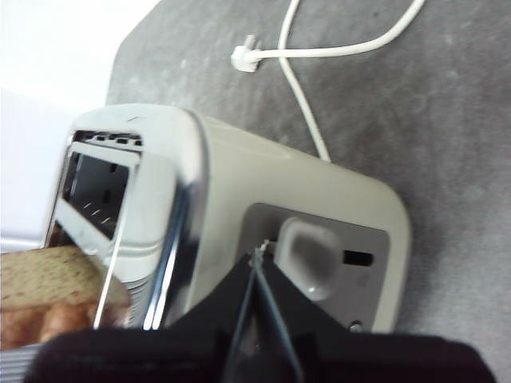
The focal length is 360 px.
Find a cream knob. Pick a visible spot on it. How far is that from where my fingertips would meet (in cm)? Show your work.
Where the fingertips would meet: at (261, 259), depth ≈ 13.4 cm
Cream knob: at (313, 258), depth ≈ 13.9 cm
Forward = object depth − fingertip depth = 13.9 − 13.4 = 0.5 cm
Right of the fingertips ≈ 2.0 cm
Down from the fingertips ≈ 0.1 cm
Straight-line distance = √(forward² + right² + down²) = √(0.5² + 2.0² + 0.1²) = 2.1 cm
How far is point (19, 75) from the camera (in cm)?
95.0
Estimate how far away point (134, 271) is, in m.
0.150
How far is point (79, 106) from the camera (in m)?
1.058
